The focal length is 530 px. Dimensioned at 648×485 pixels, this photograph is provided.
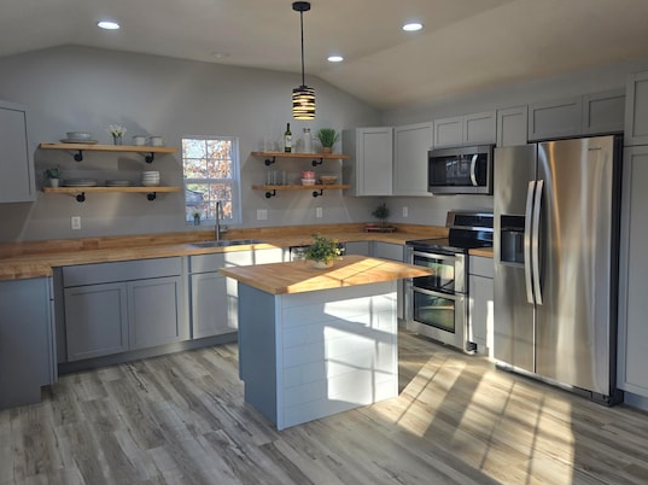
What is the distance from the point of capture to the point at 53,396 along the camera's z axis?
12.2 ft

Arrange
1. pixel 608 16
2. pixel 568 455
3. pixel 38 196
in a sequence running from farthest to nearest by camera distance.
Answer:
pixel 38 196 → pixel 608 16 → pixel 568 455

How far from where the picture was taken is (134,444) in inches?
119

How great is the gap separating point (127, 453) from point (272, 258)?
7.73 ft

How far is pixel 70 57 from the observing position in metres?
4.49

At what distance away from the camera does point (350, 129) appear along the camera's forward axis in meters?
5.97

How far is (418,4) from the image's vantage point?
3518 mm

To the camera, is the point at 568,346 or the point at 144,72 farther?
the point at 144,72

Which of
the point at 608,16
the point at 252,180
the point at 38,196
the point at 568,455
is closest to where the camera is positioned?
the point at 568,455

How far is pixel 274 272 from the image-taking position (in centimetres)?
336

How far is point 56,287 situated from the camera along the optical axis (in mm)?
3973

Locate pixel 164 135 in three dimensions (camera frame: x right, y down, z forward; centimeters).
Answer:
(-150, -101, 499)

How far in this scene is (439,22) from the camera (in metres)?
3.94

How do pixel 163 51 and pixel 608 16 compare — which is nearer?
pixel 608 16

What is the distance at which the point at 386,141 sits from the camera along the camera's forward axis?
5.82m

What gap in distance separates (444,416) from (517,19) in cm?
277

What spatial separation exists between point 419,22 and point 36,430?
3762 millimetres

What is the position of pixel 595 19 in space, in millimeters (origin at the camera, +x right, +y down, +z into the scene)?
(1797, -1475, 3525)

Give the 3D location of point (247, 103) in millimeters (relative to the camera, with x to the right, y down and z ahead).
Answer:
(-780, -1430, 5438)

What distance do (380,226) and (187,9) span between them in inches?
134

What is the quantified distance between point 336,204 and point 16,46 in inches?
135

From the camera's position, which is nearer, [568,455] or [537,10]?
[568,455]

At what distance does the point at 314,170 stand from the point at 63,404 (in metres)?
3.46
